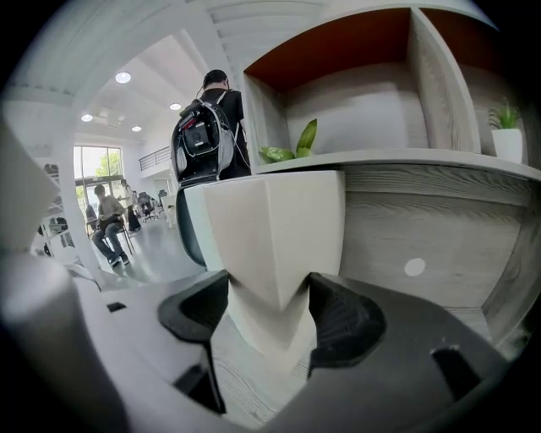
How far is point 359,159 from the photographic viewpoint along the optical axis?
0.414 feet

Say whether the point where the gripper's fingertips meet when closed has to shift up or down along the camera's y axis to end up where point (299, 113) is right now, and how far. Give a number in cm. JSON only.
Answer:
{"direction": "up", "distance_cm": 30.0}

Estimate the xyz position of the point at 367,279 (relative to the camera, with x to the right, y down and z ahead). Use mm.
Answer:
(261, 181, 268)

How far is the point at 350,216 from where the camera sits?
265mm

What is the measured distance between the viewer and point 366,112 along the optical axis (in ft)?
0.591

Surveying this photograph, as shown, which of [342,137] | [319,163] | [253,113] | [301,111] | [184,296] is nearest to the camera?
[184,296]

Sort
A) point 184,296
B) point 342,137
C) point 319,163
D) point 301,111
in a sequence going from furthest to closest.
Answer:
point 301,111, point 342,137, point 319,163, point 184,296

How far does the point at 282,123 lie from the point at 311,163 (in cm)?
17.4

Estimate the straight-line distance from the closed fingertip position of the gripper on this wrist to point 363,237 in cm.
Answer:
27.2

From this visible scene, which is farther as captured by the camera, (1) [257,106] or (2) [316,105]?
(2) [316,105]

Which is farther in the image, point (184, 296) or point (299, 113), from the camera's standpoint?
point (299, 113)

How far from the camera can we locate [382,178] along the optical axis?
0.632 feet

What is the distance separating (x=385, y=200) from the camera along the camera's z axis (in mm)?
206

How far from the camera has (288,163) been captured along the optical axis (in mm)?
189

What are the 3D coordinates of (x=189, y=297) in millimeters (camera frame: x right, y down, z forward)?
(-37, 40, 47)

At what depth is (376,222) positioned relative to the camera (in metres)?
0.229

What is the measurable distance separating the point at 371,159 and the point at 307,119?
222 millimetres

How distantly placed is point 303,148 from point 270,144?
66 millimetres

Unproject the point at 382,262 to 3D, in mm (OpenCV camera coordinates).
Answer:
(272, 122, 235)

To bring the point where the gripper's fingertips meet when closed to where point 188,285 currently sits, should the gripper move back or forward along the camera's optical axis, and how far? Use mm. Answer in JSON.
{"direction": "back", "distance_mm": 50}

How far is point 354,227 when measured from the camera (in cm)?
26.4

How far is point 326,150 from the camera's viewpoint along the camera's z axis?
263mm

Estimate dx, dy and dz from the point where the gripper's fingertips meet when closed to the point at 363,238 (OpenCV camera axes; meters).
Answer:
(0.226, 0.009, 0.150)

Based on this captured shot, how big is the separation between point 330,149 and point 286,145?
102 mm

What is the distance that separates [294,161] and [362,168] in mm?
147

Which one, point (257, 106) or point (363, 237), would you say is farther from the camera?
point (363, 237)
